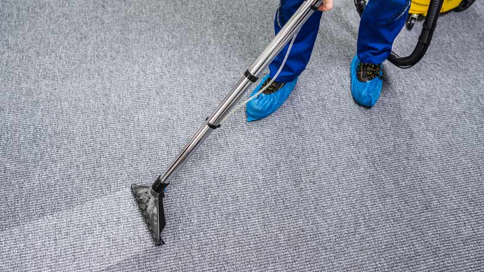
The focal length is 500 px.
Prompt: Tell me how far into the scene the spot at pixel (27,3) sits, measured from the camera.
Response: Roughly 226.2 cm

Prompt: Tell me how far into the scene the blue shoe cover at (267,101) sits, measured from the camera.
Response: Roughly 192.8 cm

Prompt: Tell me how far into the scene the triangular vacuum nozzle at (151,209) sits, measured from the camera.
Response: Roughly 167.4 cm

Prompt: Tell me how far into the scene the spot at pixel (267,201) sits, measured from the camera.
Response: Roughly 177.8 cm

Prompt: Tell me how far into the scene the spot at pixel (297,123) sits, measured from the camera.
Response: Roughly 197.9 cm

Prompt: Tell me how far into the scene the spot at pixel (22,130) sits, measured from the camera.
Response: Roughly 187.0 cm

